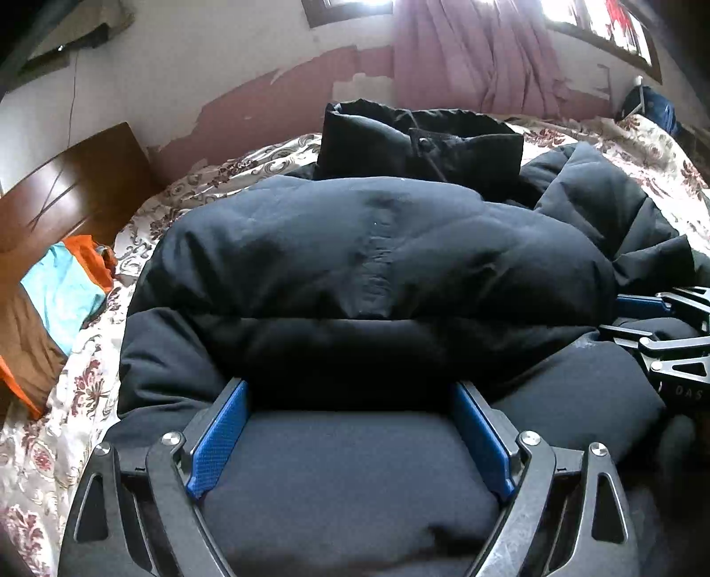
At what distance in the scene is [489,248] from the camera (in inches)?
3.72

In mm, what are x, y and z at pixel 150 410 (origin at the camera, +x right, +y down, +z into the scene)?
(-80, 41, 82)

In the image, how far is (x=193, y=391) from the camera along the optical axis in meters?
0.094

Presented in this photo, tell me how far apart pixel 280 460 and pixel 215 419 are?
2.6 cm

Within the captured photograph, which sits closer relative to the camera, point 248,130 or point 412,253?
point 412,253

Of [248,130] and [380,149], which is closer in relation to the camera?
[380,149]

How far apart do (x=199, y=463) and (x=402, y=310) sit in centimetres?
8.3

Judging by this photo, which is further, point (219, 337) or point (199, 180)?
point (199, 180)

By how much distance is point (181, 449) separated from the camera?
6.2cm

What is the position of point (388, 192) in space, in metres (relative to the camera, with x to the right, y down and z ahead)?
(0.017, -0.051, 0.113)

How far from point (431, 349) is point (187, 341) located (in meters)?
0.098

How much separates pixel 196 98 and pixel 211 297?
3.887 ft

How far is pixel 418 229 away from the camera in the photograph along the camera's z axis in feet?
0.342

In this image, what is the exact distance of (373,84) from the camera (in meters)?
0.707

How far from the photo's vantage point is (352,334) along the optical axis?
9.5 centimetres

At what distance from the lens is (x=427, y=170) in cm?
20.7

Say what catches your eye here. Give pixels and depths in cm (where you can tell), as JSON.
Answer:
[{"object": "pink curtain", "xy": [470, 58]}, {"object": "large dark navy padded jacket", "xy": [381, 257], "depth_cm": 10.1}, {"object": "wooden headboard", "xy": [66, 190]}, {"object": "cream floral cover", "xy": [53, 426]}, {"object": "dark bag", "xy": [652, 106]}]

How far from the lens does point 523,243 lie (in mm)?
95
